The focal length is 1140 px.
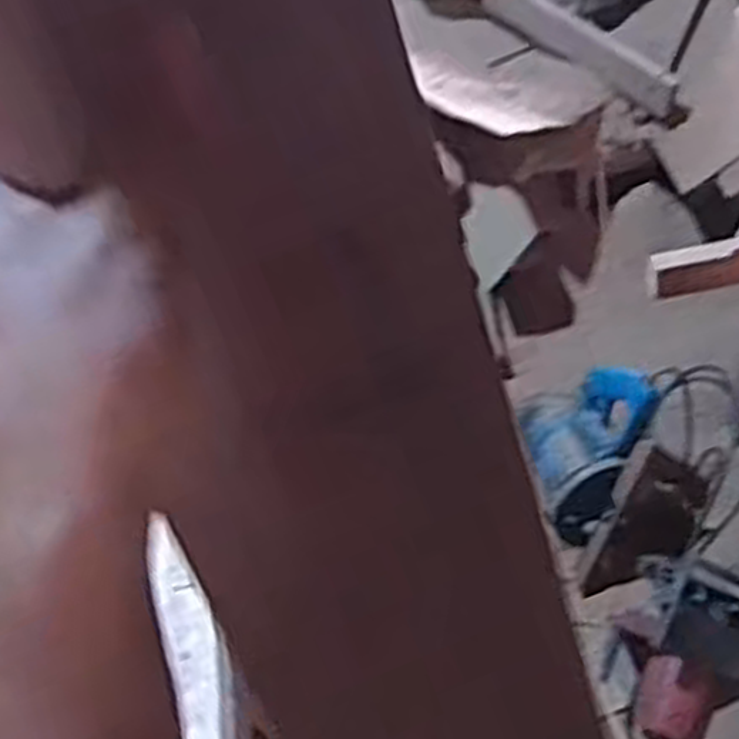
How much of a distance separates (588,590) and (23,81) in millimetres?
1346

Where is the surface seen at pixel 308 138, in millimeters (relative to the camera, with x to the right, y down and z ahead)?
(-17, -69, 366)

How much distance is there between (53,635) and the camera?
31.3 centimetres

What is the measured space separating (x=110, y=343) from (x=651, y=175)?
4.823 ft

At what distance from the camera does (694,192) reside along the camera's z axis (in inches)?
65.59

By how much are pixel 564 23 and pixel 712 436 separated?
660 mm

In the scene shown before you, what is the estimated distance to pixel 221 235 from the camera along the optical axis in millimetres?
371

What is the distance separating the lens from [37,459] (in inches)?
12.51

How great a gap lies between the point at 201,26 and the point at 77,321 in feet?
0.31

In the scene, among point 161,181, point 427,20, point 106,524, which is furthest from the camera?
point 427,20

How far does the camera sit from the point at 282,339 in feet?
1.25

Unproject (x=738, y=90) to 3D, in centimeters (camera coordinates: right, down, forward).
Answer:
(52.4, -39.4, 161.5)

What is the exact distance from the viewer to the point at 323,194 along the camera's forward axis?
1.216ft

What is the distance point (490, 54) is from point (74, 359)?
59.77 inches

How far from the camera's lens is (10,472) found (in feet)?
1.04

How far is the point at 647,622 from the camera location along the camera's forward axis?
1.39 metres

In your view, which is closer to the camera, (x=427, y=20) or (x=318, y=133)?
(x=318, y=133)

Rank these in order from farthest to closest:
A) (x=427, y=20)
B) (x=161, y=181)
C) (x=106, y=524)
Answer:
(x=427, y=20) > (x=161, y=181) > (x=106, y=524)

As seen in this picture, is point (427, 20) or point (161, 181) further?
point (427, 20)

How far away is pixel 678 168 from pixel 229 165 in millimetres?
1404

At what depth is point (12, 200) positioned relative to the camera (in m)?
0.34

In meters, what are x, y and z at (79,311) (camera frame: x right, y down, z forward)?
(-0.076, -0.014, 0.326)

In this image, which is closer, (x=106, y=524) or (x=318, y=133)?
(x=106, y=524)
